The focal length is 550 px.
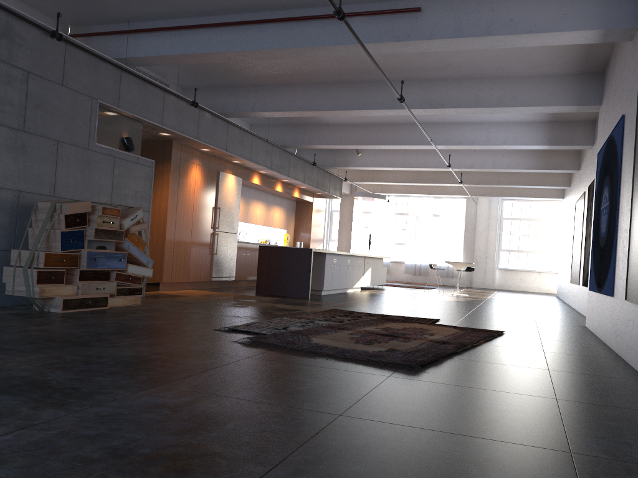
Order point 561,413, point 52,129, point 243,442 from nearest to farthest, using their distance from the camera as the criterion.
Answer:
point 243,442 < point 561,413 < point 52,129

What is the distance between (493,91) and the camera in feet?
29.9

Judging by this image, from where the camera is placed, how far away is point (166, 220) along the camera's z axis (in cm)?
986

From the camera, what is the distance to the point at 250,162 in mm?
11634

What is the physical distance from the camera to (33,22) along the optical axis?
632 centimetres

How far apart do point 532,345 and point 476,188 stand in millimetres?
15026

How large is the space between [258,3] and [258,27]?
33 cm

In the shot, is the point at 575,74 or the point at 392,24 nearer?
the point at 392,24

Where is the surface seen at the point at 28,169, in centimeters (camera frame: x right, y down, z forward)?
(-370, -96, 650)

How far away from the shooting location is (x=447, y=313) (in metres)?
9.28

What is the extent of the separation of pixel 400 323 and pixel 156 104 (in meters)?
5.13

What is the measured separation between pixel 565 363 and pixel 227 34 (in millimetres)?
5814

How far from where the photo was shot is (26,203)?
256 inches

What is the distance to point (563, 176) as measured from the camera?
55.3ft

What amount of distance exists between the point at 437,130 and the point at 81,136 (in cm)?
757

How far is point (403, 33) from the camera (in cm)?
664

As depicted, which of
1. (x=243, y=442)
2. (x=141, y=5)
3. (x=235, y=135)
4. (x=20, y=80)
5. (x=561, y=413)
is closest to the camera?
(x=243, y=442)

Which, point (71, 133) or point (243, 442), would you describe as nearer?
point (243, 442)

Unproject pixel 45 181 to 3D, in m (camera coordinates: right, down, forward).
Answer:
(-3.62, -0.85, 6.74)

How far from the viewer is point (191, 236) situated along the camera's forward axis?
418 inches

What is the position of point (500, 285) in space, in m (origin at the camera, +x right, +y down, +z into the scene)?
(6.55, 1.45, 22.85)

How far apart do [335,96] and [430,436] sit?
8.26m

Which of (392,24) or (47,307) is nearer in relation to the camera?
(47,307)
